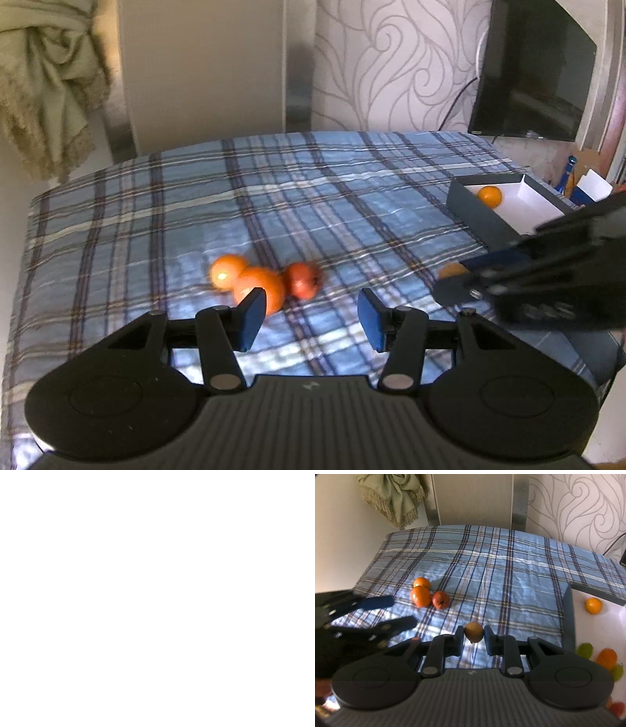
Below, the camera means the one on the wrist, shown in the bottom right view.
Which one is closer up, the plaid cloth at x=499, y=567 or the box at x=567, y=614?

The box.

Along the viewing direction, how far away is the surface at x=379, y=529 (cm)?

44.7 cm.

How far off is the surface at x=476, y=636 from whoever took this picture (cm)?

12.8 cm.

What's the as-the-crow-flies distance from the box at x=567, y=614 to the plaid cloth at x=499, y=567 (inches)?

6.9 in.

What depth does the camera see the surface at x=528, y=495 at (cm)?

35.8 cm.

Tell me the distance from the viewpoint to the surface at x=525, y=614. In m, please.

0.227 m.

